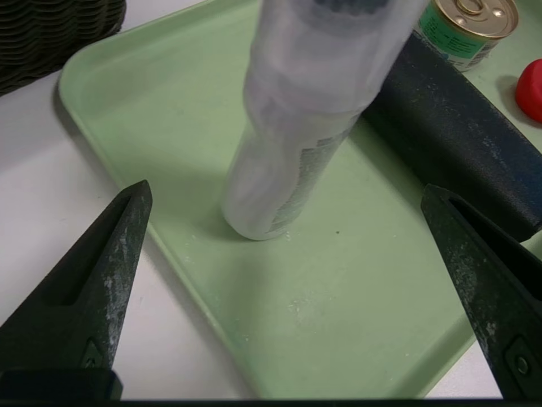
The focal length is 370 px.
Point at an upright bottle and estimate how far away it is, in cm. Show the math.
Location: (291, 142)
Endpoints: (247, 69), (352, 127)
Span in the image = sqrt((352 - 247)^2 + (127 - 69)^2) = 120 px
True span ≈ 3.6 cm
Depth = focal length * true span / span in the image = 370 * 3.6 / 120 = 11.1 cm
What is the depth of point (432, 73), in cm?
22.3
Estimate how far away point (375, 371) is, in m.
0.183
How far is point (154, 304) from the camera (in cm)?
18.2
